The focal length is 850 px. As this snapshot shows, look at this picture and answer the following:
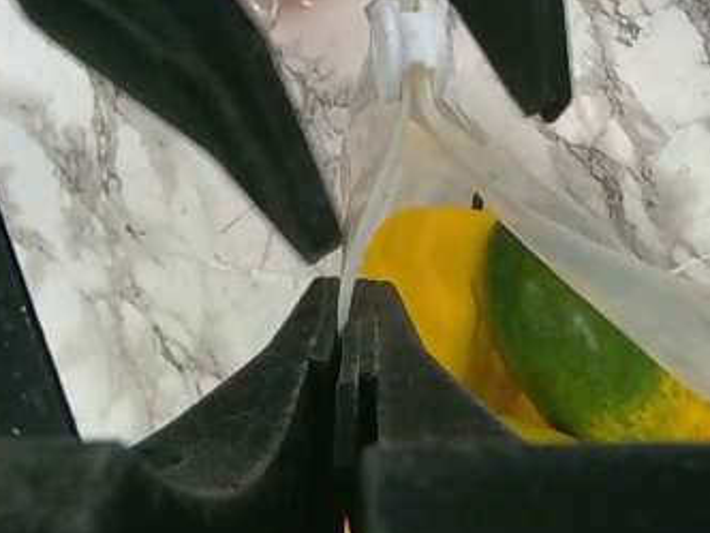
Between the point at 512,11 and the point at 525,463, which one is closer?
the point at 525,463

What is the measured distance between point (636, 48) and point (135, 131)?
0.28 meters

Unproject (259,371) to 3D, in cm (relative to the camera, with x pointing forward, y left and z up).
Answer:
(10.1, 1.1, -1.2)

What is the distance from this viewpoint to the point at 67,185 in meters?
0.49

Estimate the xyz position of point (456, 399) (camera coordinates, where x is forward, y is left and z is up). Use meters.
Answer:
(0.091, -0.011, -0.014)

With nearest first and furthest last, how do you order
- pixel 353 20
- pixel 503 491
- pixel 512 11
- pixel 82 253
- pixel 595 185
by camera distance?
pixel 503 491, pixel 512 11, pixel 595 185, pixel 353 20, pixel 82 253

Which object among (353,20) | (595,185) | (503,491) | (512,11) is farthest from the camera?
(353,20)

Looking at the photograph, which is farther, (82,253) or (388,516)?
(82,253)

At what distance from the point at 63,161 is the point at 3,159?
0.04m

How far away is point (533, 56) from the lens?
0.15m

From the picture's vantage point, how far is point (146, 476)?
0.04 meters

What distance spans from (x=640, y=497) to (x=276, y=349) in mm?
78

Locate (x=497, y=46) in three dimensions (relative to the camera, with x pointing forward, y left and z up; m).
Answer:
(0.164, -0.028, 0.044)

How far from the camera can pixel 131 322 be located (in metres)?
0.47

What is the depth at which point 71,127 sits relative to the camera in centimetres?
49.9

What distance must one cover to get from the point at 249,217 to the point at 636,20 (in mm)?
219

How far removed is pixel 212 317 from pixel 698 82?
0.27m

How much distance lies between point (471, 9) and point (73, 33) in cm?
7.7

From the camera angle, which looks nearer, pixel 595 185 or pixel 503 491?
pixel 503 491

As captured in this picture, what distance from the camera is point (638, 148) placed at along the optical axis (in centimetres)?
37.9

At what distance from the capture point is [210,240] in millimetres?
454

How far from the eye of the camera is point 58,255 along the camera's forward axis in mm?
490

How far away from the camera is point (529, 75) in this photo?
159mm
